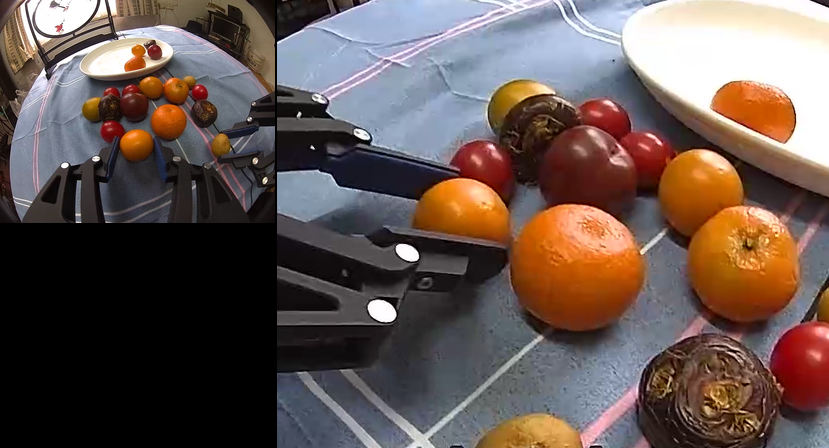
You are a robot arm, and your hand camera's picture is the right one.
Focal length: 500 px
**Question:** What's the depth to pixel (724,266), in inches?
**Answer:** 6.5in.

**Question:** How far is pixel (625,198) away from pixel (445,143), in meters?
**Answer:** 0.112m.

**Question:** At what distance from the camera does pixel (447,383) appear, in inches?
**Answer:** 6.3in.

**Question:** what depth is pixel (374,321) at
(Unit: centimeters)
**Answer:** 11.1cm.

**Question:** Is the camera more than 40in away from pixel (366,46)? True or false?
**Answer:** False.

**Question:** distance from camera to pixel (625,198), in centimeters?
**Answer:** 20.5cm.

